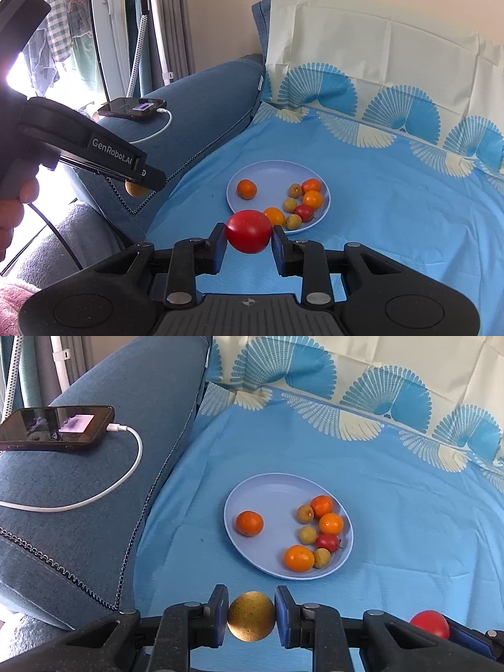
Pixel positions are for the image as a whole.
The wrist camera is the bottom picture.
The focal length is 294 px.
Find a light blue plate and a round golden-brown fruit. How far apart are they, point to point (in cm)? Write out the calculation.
Light blue plate: at (261, 494), depth ≈ 45.8 cm
Round golden-brown fruit: at (251, 616), depth ≈ 12.0 cm
Gap in the image plane ≈ 8.3 cm
Depth gap = 45.8 - 12.0 = 33.8 cm
Distance = √(gap in the image plane² + depth gap²) = √(8.3² + 33.8²) = 34.8 cm
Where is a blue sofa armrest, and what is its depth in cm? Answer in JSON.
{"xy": [75, 478], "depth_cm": 24.9}
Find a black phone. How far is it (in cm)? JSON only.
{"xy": [53, 428], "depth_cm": 25.7}
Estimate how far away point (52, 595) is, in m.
0.195
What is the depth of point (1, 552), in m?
0.175
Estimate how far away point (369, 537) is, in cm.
45.2
